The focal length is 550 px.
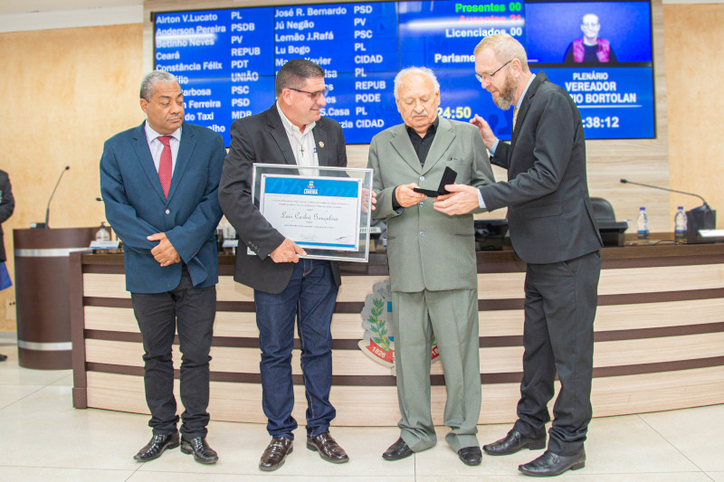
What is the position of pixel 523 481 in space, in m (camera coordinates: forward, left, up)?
(2.26, -0.66, -0.99)

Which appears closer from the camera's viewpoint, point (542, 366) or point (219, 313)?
point (542, 366)

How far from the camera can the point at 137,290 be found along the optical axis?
2461mm

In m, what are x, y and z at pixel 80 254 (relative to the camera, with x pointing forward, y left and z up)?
(3.22, 1.65, -0.08)

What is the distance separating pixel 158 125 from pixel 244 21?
8.46 feet

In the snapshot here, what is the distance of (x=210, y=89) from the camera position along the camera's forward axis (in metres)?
4.71

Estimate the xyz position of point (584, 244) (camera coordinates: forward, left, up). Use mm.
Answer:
(2250, -910, -15)

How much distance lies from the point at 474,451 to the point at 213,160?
1.77 metres

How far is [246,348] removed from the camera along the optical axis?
9.70ft

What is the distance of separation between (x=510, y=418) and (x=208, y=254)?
1.76m

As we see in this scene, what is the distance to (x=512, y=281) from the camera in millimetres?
2865

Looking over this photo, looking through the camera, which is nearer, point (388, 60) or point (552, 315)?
point (552, 315)

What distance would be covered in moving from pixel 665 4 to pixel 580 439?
4528 mm

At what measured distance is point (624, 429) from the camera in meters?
2.79

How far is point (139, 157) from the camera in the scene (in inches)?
97.1

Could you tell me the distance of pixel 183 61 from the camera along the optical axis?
4.73m

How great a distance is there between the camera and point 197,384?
2.52 metres

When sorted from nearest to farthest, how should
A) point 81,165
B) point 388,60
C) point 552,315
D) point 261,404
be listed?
point 552,315
point 261,404
point 388,60
point 81,165

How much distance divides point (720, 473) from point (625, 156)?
9.97 feet

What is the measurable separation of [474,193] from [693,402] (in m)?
1.91

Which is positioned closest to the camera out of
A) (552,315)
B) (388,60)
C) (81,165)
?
(552,315)

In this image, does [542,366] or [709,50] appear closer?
[542,366]

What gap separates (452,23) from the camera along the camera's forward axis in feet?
15.0
